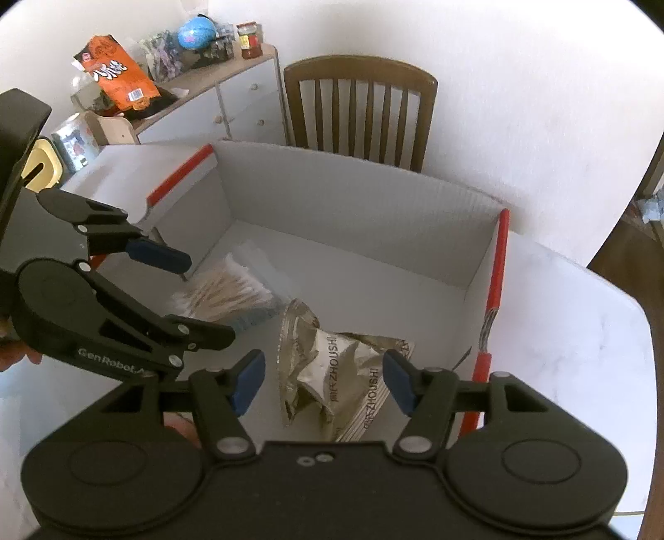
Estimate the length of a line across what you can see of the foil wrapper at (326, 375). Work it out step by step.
True size ≈ 8.1 cm
Edges: (277, 357), (386, 398)
Size in pixels = √((386 - 277)² + (398 - 357)²) = 116 px
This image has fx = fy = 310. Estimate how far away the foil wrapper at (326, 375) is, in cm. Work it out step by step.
Distance = focal length × true size / size in pixels = 310 × 8.1 / 116 = 21.6 cm
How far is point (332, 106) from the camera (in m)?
0.87
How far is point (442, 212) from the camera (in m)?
0.23
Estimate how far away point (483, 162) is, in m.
0.86
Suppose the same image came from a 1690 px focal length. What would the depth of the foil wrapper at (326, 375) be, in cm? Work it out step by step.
Distance = focal length × true size / size in pixels = 1690 × 8.1 / 116 = 118.0 cm
